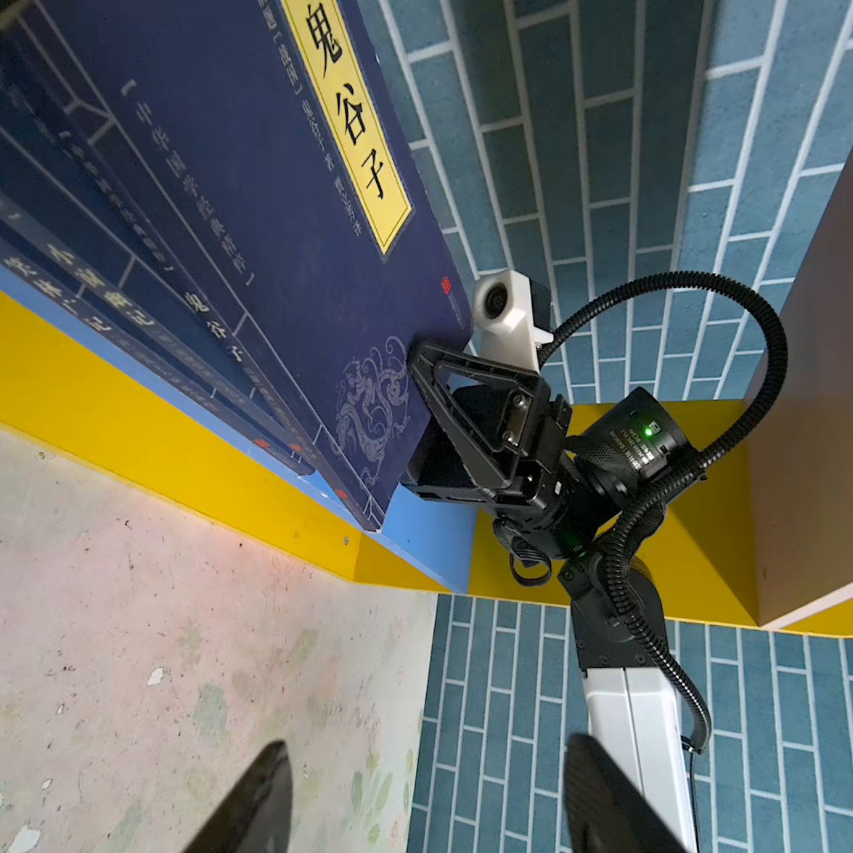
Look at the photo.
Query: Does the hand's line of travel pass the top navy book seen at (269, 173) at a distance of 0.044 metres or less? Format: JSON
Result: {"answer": false}
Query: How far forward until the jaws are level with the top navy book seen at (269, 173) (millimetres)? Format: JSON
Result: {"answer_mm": 101}
